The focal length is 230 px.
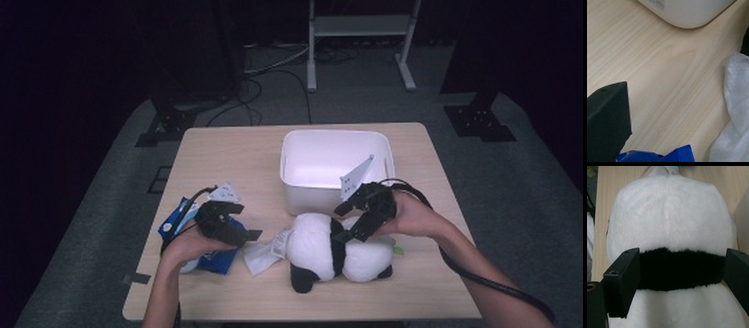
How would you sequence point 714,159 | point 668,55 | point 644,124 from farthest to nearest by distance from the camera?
point 668,55 > point 644,124 > point 714,159

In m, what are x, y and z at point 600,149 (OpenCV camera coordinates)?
(-0.022, 0.022, 0.079)

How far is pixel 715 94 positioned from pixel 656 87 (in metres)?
0.053

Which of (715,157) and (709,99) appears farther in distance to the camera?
(709,99)

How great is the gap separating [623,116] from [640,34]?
151mm

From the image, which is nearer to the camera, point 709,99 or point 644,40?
point 709,99

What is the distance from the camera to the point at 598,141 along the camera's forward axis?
0.077 m

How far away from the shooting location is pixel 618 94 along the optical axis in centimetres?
9.1

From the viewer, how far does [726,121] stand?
19.2 cm

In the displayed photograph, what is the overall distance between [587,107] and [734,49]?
17.5 cm

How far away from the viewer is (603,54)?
22.5 cm

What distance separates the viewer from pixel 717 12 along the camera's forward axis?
22.3 cm

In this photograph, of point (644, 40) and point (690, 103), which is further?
point (644, 40)

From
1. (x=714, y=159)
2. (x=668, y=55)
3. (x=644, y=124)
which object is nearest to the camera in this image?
(x=714, y=159)

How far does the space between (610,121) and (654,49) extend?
0.147 metres

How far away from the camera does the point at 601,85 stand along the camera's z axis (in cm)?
21.2

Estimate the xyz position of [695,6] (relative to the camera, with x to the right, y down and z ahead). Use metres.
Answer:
(0.024, -0.063, 0.194)

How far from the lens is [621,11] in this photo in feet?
0.814

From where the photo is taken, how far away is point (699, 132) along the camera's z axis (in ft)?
0.619

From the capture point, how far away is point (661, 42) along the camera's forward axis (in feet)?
0.750

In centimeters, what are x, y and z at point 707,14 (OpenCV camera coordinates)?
(3.7, -6.2, 21.0)

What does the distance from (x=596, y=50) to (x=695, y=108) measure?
0.109 metres
